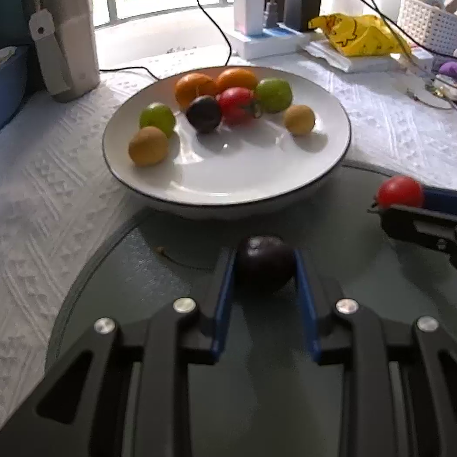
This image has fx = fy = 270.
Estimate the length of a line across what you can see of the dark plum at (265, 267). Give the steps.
Real span ≈ 2.6 cm
Opposite edges: (265, 235), (265, 292)
Span in pixels = 292 - 235 = 57 px
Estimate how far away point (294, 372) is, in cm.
10.3
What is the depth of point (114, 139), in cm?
16.4
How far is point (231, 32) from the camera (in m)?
0.33
